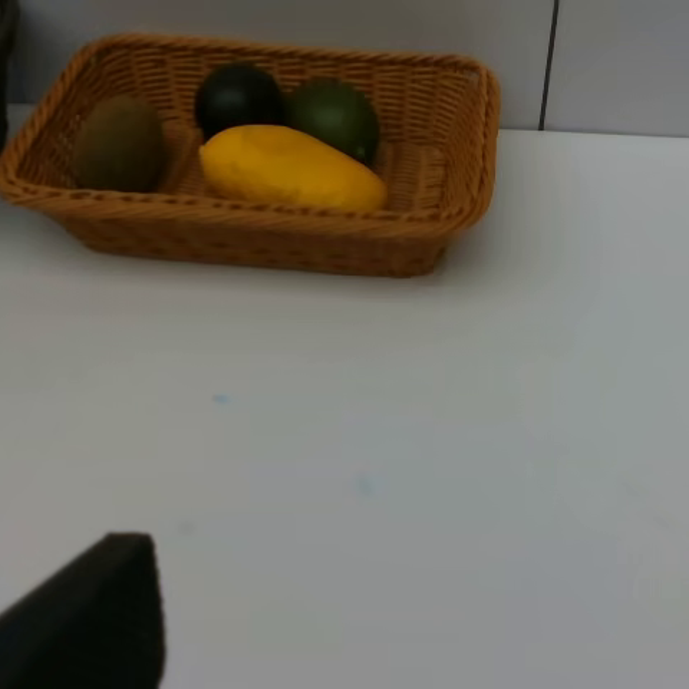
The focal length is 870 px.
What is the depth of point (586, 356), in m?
0.523
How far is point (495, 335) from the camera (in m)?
0.532
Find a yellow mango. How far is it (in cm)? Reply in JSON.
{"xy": [263, 164], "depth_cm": 53.8}
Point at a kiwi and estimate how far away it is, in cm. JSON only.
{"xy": [119, 147], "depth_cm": 55.4}
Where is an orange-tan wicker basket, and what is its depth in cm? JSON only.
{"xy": [438, 101], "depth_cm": 64.6}
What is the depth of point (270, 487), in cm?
45.0
